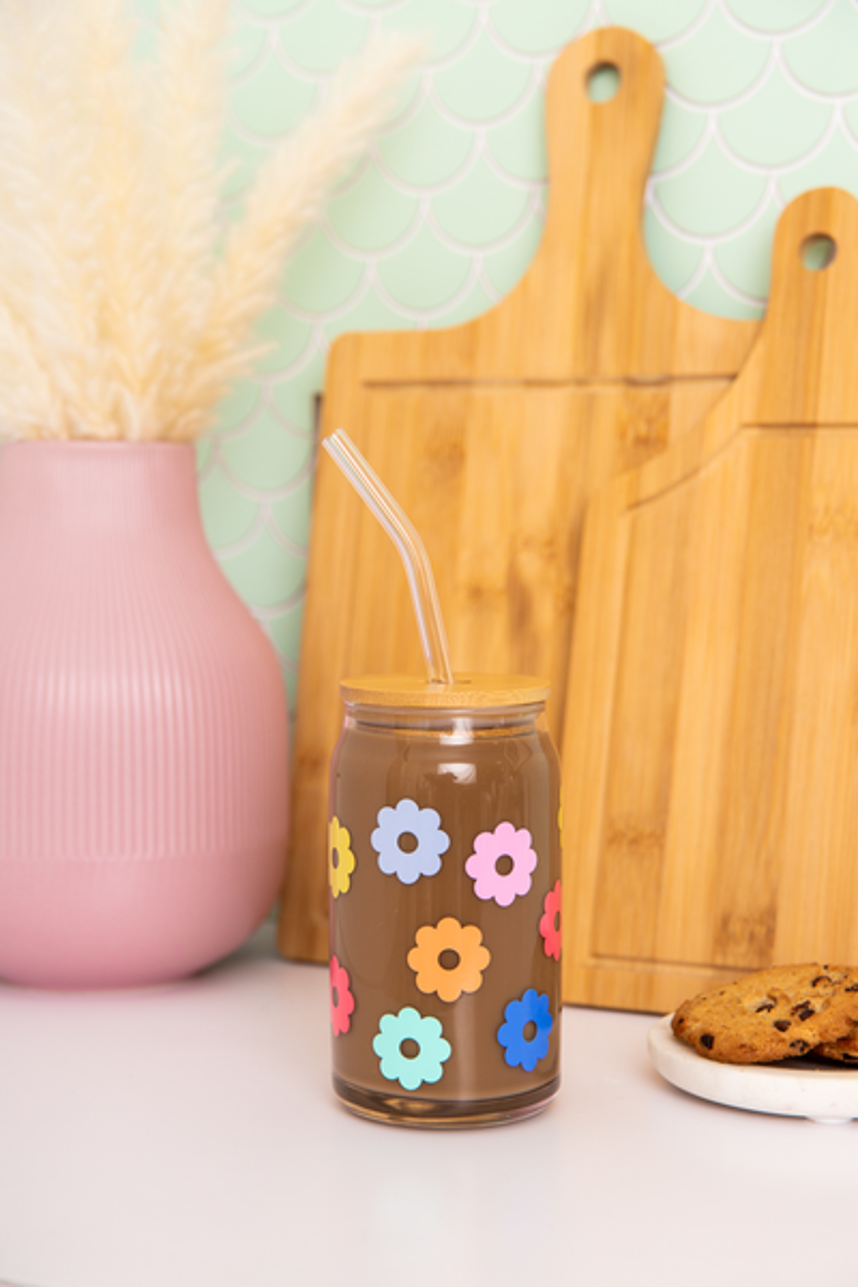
- the can-shaped glass cup depth: 62.6 centimetres
- sensor-to-cutting board handle at pixel [603, 136] distance: 81.2 centimetres
- range to the glass straw: 65.6 centimetres
- greater camera distance (the bamboo lid at pixel [445, 693], the wooden cutting board at pixel [498, 442]): the wooden cutting board
- lens-to-spot at [648, 567] distance: 78.1 centimetres
- the spot at [749, 623] depth from viewpoint: 76.4 centimetres
- the spot at [78, 479] depth estimate: 78.7 centimetres
